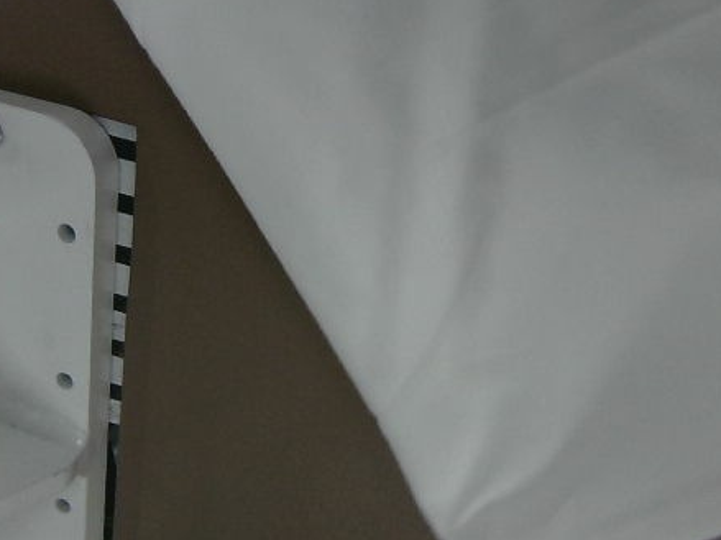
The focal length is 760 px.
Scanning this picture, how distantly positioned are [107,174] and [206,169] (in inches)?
1.33

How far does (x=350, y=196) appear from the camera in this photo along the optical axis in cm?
24.4

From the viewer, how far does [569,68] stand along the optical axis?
0.709 ft

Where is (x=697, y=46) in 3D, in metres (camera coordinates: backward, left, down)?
(-0.206, -0.093, -0.062)

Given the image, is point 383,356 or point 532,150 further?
point 383,356

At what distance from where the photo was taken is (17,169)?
0.869ft

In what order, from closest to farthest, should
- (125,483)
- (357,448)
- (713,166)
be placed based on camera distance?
(713,166) < (357,448) < (125,483)

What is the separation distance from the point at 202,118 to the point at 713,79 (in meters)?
0.155

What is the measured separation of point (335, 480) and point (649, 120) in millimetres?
172

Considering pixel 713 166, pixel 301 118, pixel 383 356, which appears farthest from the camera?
pixel 383 356

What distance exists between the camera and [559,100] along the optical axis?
0.219m

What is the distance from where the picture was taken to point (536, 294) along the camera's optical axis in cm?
24.2

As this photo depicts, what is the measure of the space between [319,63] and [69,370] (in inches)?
6.09

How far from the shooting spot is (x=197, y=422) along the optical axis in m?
0.299

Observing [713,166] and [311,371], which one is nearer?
[713,166]

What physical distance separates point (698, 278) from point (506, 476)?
9.5 centimetres

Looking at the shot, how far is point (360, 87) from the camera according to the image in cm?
23.1

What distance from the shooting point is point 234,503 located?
309mm

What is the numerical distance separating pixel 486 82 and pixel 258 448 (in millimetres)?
164

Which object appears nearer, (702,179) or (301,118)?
(702,179)

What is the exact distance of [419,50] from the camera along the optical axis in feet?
0.732

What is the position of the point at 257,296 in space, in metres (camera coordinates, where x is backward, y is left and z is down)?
(-0.270, 0.037, 0.009)

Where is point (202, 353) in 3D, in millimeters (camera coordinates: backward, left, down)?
(-286, 59, 31)
